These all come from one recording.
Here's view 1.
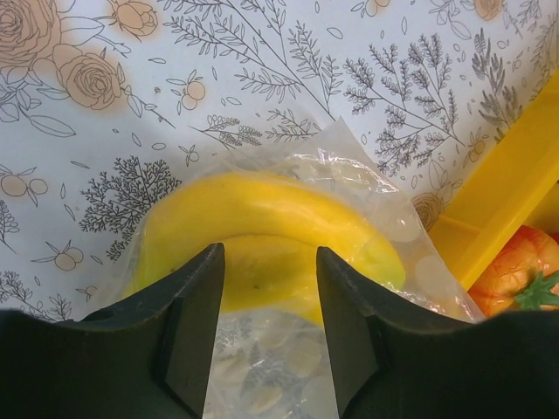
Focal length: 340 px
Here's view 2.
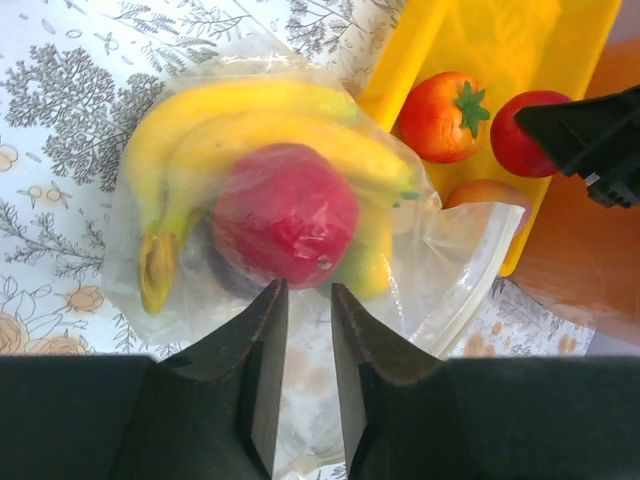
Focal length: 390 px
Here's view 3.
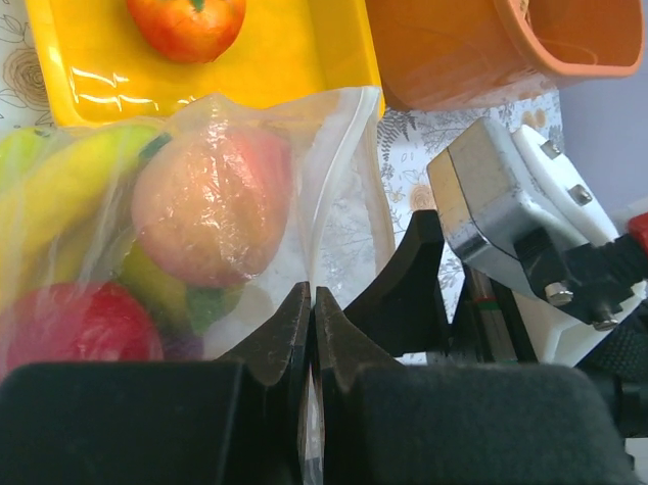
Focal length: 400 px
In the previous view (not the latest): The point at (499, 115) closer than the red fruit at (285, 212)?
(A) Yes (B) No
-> B
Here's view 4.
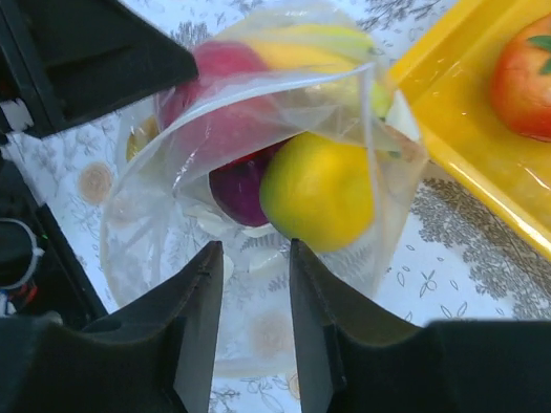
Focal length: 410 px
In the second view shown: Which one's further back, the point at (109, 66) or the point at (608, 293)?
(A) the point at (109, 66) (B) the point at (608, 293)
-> B
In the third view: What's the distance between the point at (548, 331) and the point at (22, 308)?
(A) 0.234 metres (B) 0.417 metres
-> A
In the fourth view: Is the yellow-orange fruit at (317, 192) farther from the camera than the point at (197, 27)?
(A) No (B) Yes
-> A
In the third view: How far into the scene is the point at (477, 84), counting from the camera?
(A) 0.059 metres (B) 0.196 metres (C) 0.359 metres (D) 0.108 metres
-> C
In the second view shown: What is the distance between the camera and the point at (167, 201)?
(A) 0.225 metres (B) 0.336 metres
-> A
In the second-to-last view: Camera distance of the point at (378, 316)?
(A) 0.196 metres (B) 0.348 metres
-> A
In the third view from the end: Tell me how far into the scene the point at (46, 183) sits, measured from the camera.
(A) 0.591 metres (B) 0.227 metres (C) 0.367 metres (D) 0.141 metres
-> B
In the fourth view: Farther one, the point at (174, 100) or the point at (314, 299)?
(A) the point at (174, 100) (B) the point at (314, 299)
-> A
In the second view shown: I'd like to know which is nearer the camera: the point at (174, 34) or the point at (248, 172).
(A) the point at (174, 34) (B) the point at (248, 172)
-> B
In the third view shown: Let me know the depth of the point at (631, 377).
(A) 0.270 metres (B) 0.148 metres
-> B
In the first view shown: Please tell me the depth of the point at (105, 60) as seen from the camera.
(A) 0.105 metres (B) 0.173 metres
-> B
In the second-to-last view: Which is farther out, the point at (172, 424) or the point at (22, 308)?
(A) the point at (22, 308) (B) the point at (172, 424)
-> A
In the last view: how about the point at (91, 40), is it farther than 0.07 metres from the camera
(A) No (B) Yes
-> B
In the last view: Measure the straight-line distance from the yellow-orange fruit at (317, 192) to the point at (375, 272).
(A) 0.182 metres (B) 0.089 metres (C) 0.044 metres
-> B
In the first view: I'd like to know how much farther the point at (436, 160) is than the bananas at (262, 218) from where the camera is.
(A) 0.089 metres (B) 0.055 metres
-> A
